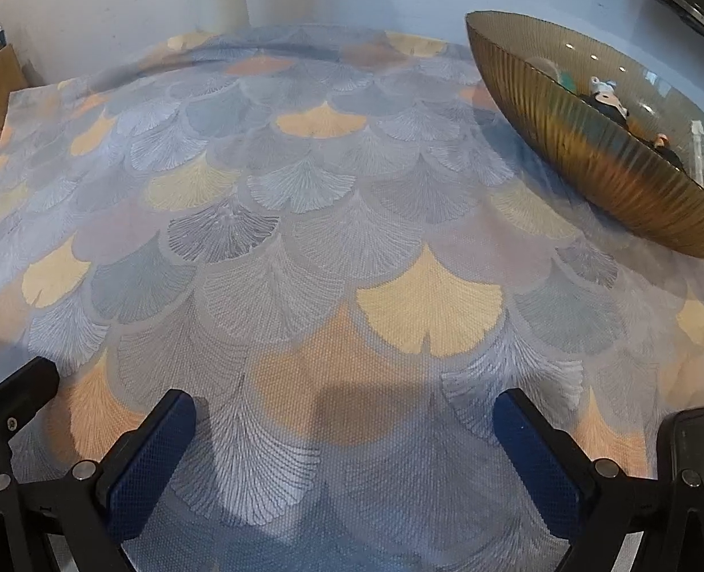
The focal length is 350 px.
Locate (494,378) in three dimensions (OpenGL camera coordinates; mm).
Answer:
(51, -33, -115)

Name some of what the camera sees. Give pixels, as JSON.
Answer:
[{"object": "amber ribbed glass bowl", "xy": [619, 172]}]

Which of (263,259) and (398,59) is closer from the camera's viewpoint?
(263,259)

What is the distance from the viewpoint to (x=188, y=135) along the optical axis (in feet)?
0.633

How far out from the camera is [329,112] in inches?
8.46

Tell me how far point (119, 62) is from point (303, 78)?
7.78 inches

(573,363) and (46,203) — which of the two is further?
(46,203)

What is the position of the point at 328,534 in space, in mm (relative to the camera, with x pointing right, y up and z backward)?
(-6, -75, -87)

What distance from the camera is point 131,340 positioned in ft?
0.398

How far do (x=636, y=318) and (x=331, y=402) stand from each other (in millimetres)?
147

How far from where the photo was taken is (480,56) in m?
0.159

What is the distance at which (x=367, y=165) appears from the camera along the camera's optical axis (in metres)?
0.181

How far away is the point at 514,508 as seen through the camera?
8.9 cm

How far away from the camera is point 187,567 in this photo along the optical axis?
0.251 feet

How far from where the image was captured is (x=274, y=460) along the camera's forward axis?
10.0 centimetres

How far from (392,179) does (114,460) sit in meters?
0.167

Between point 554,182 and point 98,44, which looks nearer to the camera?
point 554,182

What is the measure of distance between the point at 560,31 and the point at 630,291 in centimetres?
24.6
